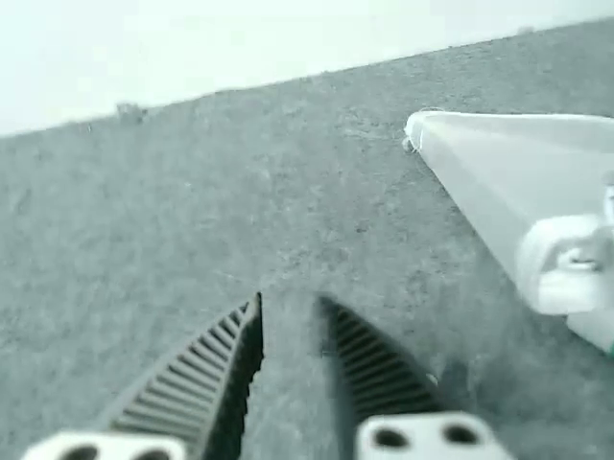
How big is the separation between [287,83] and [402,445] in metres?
0.38

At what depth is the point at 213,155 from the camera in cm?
36.0

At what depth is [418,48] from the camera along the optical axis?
0.43 m

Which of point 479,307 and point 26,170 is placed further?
point 26,170

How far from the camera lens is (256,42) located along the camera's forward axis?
16.76 inches

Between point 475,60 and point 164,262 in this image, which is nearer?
point 164,262

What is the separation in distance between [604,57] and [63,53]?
0.49 m

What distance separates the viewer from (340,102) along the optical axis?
1.232 feet

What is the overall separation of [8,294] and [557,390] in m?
0.34

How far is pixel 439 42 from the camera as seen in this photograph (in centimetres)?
42.6

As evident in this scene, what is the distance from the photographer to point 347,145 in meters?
0.34

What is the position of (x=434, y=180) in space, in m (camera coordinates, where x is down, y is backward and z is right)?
(-0.036, -0.296, 0.087)

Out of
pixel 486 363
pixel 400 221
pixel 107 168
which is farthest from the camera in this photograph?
pixel 107 168

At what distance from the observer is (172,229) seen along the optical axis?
12.25 inches

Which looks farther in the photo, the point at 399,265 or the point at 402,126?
the point at 402,126

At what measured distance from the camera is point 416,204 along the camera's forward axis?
11.28 inches

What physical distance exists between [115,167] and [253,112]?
12.9 cm

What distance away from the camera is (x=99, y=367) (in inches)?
9.75

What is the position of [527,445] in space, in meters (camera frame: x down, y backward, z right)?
(0.090, -0.185, 0.094)

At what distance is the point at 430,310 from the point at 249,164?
184 mm

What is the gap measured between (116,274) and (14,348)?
0.07 metres

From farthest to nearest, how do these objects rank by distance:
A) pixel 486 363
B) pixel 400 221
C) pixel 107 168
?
1. pixel 107 168
2. pixel 400 221
3. pixel 486 363

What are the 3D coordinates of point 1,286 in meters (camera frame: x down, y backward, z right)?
(0.037, -0.304, -0.214)
